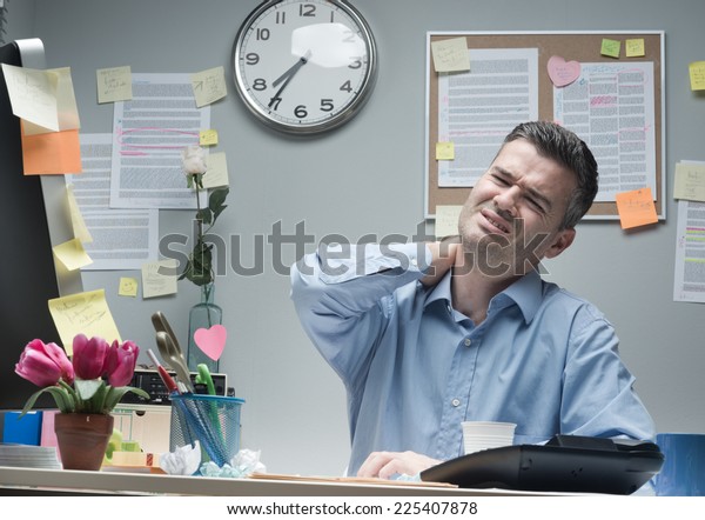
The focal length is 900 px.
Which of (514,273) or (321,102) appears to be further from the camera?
(321,102)

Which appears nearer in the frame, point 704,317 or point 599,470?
point 599,470

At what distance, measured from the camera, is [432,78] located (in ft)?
9.03

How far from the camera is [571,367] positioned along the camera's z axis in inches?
63.3

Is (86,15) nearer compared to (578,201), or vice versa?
(578,201)

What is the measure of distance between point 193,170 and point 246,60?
1.34ft

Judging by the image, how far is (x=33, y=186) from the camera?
4.16 ft

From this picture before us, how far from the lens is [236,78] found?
2793 mm

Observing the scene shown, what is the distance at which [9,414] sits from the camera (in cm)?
124

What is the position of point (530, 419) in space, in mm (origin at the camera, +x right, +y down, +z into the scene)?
(322, 288, 1635)

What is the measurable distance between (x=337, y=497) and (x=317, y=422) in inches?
75.0

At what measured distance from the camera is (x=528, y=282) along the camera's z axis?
1.73 meters

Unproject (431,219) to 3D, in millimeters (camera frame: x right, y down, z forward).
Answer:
(237, -121, 2703)

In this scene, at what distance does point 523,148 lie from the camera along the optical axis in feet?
5.84

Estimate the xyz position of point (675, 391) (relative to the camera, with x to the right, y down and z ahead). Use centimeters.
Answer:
(92, 37, 257)

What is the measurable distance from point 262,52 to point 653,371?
1.51m

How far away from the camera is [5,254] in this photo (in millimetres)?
1214

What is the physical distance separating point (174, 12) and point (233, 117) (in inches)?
15.9

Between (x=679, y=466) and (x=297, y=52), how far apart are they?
1.71 metres

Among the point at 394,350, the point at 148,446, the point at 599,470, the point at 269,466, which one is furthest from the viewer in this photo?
the point at 269,466

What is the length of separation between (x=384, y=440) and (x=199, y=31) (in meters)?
1.66

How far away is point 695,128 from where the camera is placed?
267cm

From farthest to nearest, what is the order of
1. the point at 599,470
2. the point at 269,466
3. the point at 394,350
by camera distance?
the point at 269,466
the point at 394,350
the point at 599,470
